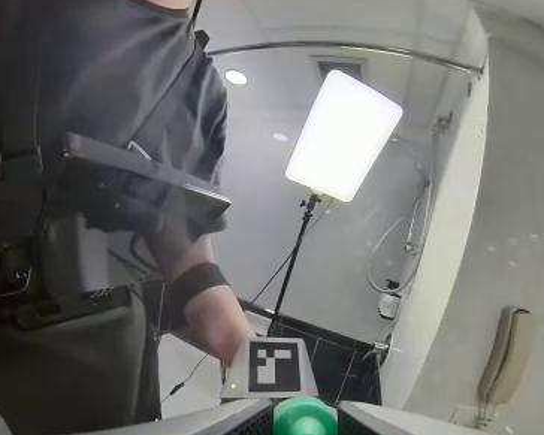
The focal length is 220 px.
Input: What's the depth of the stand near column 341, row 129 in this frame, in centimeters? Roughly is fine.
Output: 77 cm
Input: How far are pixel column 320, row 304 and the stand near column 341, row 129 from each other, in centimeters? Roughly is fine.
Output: 85 cm
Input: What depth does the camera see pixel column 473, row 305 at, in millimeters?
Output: 342 mm
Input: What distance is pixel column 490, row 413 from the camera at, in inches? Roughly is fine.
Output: 9 in
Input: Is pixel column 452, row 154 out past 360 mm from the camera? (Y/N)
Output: Y
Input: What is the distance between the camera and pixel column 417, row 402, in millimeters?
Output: 331 mm
